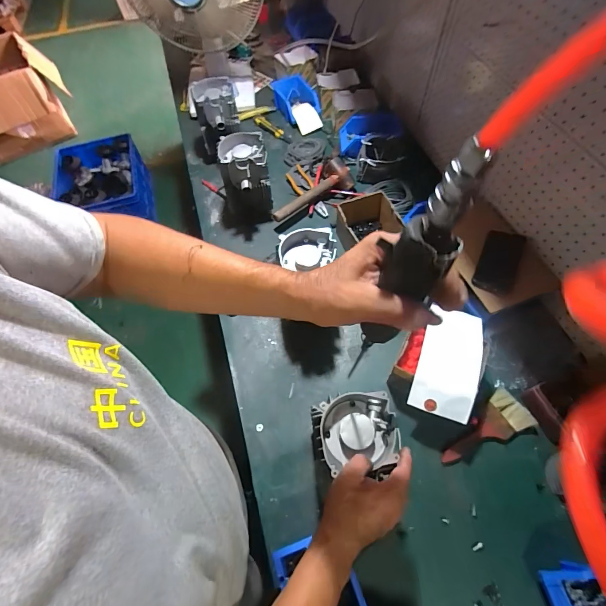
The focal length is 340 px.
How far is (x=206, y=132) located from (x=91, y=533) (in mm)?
1057

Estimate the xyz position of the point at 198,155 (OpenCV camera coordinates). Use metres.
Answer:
(-0.354, -0.499, 1.134)

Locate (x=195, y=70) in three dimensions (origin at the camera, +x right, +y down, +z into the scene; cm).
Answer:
(-43.6, -94.1, 136.1)

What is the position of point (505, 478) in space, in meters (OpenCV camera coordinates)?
(0.379, 0.328, 0.629)

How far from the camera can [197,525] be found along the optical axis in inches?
10.34

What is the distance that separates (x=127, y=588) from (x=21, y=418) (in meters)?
0.106

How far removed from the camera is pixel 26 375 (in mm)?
186

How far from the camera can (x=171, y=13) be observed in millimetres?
1008

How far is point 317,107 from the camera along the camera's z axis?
1185mm

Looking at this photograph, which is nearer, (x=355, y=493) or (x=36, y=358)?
(x=36, y=358)

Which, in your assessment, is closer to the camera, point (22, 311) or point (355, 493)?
point (22, 311)

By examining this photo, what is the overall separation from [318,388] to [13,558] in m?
0.612

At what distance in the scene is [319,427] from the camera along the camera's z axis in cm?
49.5

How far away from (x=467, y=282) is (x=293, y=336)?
0.402 m

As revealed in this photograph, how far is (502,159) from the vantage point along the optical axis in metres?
0.780

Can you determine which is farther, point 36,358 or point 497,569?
point 497,569

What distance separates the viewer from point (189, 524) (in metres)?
0.255

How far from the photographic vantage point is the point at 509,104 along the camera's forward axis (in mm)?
156

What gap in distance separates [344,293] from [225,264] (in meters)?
0.126

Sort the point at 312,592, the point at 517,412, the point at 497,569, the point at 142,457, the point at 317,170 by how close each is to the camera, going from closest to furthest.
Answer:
the point at 142,457 → the point at 312,592 → the point at 497,569 → the point at 517,412 → the point at 317,170

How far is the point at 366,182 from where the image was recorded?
3.382ft

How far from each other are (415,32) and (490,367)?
35.31 inches

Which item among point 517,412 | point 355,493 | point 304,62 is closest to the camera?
point 355,493
